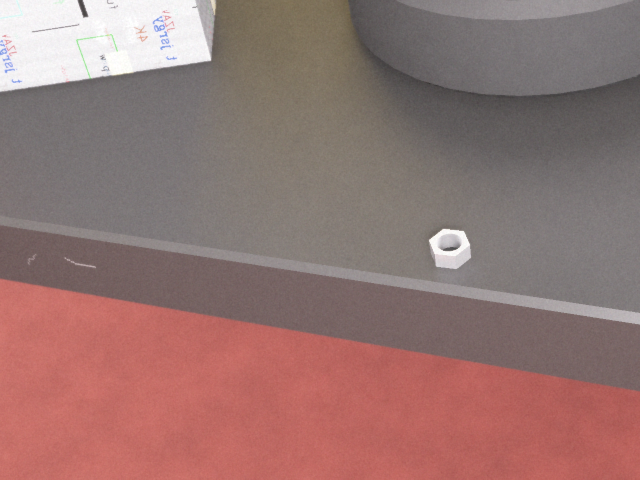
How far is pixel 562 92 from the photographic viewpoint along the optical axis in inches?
13.40

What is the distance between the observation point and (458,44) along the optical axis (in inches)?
13.28

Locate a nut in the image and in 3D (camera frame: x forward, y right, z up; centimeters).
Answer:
[450,241], at (30.4, 3.5, 0.0)

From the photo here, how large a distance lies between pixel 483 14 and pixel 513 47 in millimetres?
13

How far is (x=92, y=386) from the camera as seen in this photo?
4.130 feet

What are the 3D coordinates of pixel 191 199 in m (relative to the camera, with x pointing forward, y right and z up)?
(0.338, -0.038, 0.012)

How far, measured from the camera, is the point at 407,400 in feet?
3.856

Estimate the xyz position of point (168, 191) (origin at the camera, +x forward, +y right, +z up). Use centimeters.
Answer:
(34.2, -4.6, 1.5)

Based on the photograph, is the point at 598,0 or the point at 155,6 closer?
the point at 598,0

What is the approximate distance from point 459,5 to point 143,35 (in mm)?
113

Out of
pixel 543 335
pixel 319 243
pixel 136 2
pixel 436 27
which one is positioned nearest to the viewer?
pixel 543 335

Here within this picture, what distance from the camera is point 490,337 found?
11.89 inches

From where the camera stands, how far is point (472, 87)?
34.6 cm

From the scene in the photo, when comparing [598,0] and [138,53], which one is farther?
[138,53]

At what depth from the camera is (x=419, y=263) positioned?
11.93 inches

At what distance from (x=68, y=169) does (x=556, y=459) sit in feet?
2.731

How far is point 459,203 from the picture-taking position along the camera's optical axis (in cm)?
31.8

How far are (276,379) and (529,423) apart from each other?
0.275 meters
